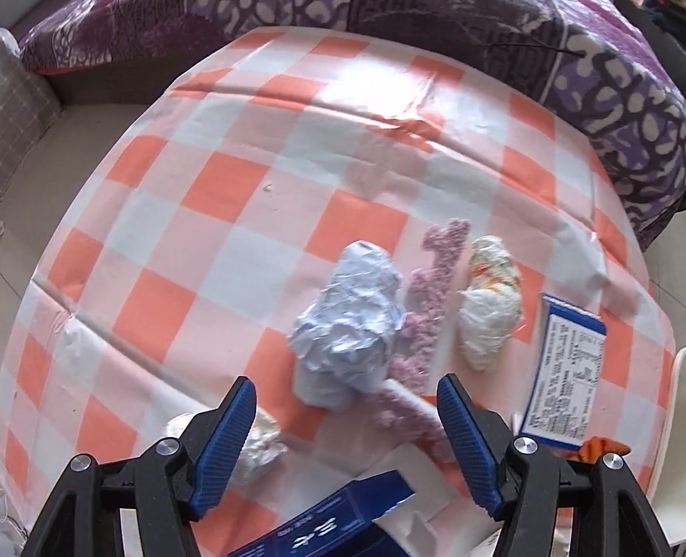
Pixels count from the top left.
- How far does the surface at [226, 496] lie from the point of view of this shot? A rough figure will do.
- 165 mm
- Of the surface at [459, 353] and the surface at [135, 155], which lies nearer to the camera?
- the surface at [459, 353]
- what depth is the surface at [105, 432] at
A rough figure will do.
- 175 mm
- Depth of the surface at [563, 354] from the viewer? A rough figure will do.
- 176 mm
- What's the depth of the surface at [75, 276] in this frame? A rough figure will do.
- 215 mm
